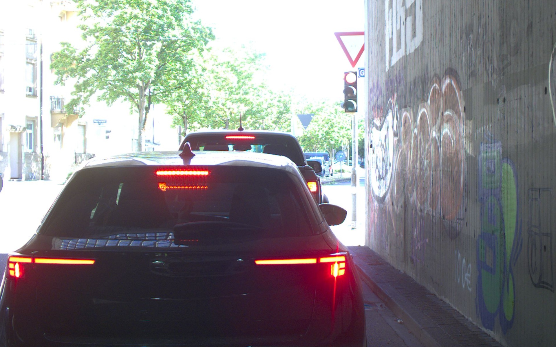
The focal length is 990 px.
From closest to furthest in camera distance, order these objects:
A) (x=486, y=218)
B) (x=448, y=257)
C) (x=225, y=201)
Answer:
(x=225, y=201), (x=486, y=218), (x=448, y=257)

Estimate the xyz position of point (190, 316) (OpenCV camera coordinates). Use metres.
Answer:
(-0.37, 0.63, 4.29)

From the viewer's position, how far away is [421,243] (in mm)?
11377

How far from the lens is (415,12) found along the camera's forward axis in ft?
38.2

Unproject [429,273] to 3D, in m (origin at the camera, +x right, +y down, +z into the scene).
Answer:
(1.68, 1.13, 10.85)

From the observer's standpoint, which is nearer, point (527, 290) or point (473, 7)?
point (527, 290)

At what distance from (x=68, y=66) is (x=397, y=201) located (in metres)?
45.2

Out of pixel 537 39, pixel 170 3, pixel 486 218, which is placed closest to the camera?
pixel 537 39

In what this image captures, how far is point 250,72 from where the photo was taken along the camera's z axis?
77.7 meters

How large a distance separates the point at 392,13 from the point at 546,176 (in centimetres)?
757

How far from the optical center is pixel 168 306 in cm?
429

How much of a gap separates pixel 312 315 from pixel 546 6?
3122 millimetres

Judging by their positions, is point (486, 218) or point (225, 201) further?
point (486, 218)

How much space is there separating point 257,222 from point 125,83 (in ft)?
166

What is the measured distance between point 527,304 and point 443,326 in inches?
65.9

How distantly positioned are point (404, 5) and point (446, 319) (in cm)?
500

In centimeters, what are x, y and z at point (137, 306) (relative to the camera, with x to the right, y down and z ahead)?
(-61, 60, 434)

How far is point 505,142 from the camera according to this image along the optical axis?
295 inches

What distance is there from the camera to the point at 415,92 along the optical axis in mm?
11707

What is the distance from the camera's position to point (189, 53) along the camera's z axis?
56171 mm

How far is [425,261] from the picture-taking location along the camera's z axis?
437 inches

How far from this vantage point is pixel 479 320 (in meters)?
8.32

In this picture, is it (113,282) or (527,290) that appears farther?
(527,290)
